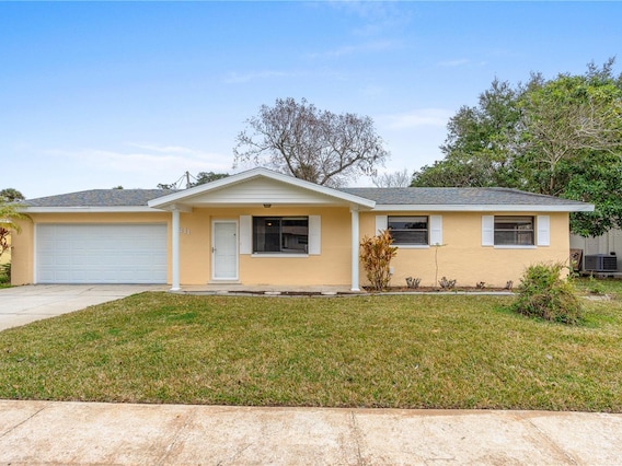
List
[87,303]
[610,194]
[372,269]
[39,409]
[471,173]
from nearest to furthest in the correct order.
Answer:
[39,409]
[87,303]
[372,269]
[610,194]
[471,173]

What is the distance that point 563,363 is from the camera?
4.18 meters

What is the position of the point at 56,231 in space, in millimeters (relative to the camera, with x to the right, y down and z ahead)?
(-8344, -57, 10655)

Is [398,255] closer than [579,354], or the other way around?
[579,354]

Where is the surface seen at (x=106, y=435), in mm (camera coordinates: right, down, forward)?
(-1629, 1618, 2610)

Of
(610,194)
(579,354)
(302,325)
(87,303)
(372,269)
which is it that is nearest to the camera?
(579,354)

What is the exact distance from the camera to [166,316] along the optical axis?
630 centimetres

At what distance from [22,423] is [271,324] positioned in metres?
3.48

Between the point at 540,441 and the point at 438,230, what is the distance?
26.6 ft

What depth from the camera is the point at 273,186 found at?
9.09 meters

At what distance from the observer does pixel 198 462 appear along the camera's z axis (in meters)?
2.33

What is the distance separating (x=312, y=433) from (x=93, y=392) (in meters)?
2.27

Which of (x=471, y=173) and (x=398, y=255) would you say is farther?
(x=471, y=173)

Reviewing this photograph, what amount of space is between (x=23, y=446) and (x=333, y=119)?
26.0 meters

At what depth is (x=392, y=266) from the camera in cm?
1030

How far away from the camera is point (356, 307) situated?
7201 mm

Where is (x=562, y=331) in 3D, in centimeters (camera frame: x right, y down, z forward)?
(394, 156, 546)

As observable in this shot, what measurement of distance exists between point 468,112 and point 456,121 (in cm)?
97

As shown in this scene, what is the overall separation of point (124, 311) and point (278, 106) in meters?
21.9

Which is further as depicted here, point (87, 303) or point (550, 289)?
point (87, 303)

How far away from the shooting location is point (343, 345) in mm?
4692

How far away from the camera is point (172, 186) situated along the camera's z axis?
98.3ft

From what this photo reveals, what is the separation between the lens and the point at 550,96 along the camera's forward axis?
13.6 metres
